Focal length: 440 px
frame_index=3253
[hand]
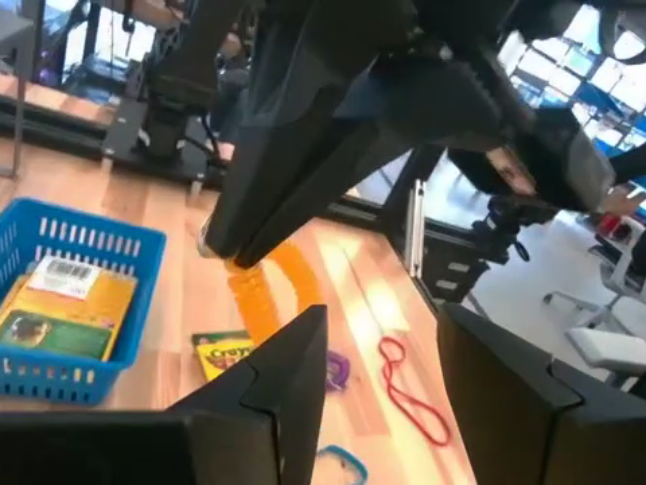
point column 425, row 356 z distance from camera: 19.2in
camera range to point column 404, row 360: 18.4in
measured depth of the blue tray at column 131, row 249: 15.0in
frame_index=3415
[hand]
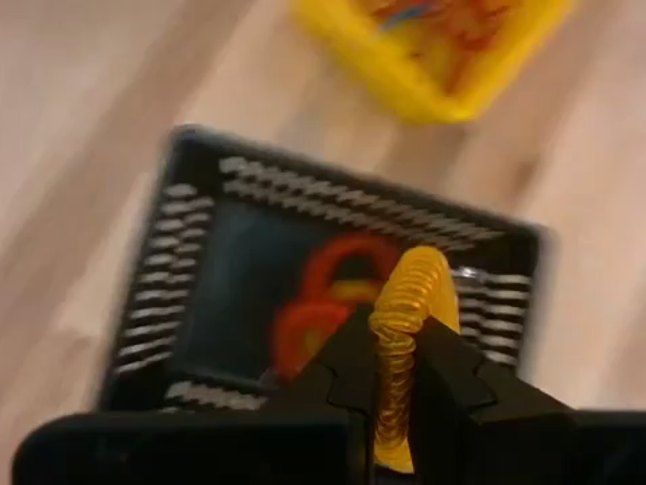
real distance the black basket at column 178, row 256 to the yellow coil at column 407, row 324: 5.0in
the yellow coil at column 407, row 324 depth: 3.5in
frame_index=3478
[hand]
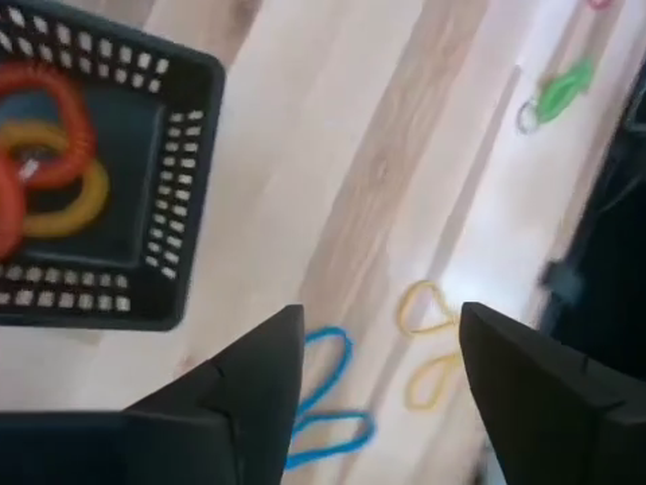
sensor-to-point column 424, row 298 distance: 12.5in
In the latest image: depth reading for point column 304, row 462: 11.4in
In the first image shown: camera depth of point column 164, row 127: 22.0in
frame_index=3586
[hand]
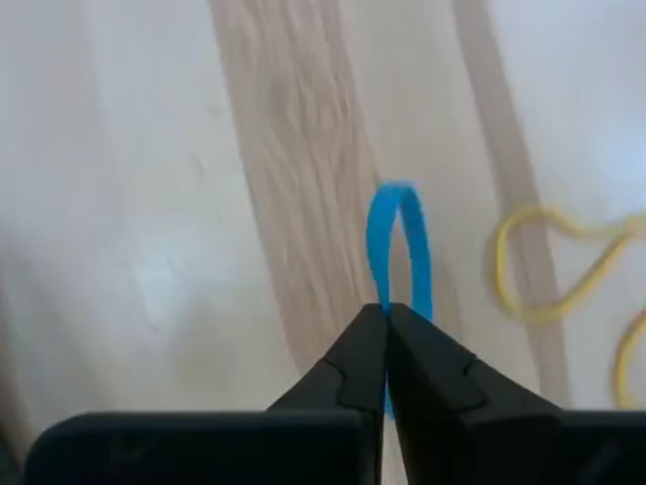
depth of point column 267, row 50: 6.4in
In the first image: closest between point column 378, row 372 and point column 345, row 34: Point column 345, row 34
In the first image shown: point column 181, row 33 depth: 18.7in
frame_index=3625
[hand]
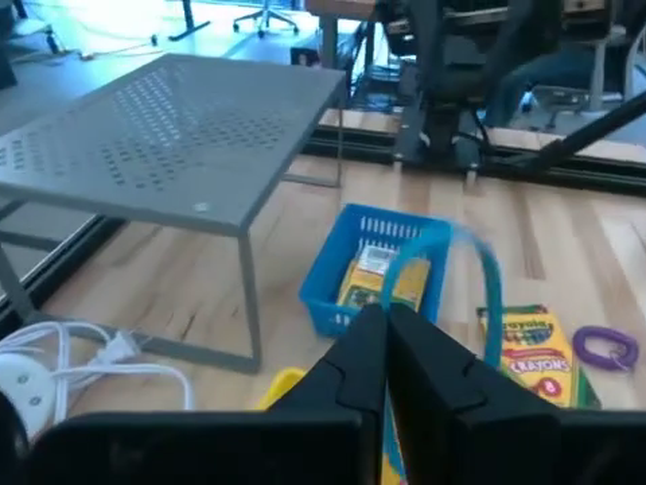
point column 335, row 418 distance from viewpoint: 1.4in
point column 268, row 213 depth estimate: 21.9in
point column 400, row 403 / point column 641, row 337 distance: 16.9in
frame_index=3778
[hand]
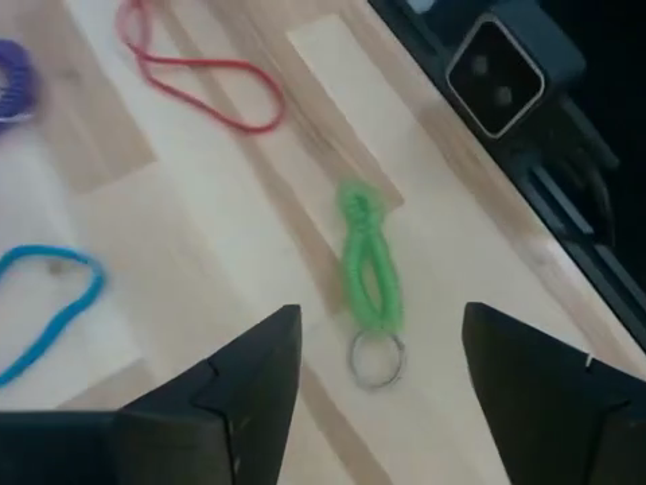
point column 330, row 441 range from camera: 6.7in
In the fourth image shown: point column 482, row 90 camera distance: 6.5in
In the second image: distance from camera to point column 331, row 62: 8.9in
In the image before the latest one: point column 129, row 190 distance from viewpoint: 11.9in
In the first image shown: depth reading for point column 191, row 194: 22.8in
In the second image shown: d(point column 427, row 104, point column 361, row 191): 1.8in
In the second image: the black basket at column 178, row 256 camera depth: 7.4in
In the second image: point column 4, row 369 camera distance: 7.8in
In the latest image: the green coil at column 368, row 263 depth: 7.6in
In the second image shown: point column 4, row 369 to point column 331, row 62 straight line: 8.3in
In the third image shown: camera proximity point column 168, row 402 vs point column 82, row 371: Point column 168, row 402
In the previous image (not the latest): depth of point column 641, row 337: 15.6in
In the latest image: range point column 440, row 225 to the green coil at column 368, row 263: 1.7in
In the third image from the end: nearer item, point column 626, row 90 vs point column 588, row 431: Point column 588, row 431
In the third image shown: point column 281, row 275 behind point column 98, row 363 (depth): 1.5in
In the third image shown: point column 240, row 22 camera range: 9.0in
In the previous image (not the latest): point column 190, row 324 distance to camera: 16.2in
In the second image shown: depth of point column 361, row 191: 6.7in
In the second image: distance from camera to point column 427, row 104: 6.8in
